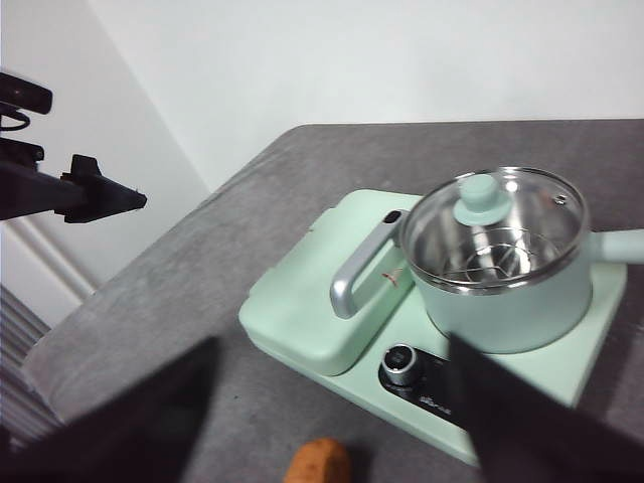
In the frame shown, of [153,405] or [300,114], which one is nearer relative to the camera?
[153,405]

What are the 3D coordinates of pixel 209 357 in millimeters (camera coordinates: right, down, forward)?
(-30, 29, 112)

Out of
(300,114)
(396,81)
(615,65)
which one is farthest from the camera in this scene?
(300,114)

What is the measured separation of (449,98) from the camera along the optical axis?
0.845 meters

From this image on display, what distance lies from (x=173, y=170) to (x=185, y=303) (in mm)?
978

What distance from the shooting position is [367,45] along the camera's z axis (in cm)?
87.9

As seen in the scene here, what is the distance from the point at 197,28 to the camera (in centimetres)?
115.9

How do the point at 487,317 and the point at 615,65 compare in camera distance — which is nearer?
the point at 487,317

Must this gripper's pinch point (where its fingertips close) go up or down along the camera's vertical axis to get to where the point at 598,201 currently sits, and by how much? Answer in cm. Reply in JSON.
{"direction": "up", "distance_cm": 7.8}

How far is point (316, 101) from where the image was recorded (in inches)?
42.01

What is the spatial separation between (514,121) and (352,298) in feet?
1.683

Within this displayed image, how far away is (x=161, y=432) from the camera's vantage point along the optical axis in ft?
0.292

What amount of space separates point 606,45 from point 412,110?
0.360 m

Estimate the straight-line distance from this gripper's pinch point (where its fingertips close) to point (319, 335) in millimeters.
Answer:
346

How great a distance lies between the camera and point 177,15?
3.853 ft

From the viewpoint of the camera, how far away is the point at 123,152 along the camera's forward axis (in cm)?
148.1

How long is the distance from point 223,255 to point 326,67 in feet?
1.534

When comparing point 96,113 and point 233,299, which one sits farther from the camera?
point 96,113

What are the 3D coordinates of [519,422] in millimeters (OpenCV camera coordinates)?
(34, 32, 81)

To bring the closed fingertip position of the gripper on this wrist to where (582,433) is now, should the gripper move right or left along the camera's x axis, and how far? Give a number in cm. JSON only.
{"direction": "right", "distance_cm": 4.0}

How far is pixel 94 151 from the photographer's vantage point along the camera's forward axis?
1.422 metres

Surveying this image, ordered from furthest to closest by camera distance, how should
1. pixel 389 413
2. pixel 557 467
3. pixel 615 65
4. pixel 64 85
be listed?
pixel 64 85
pixel 615 65
pixel 389 413
pixel 557 467

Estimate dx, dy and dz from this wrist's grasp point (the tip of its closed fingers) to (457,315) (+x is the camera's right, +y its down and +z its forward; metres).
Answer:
(0.109, 0.036, 0.271)

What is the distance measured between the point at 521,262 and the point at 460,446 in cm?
16.1

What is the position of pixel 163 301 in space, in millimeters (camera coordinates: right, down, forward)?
(-286, 106, 782)

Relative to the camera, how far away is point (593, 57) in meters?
0.652

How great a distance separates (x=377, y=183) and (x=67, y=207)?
1.743 feet
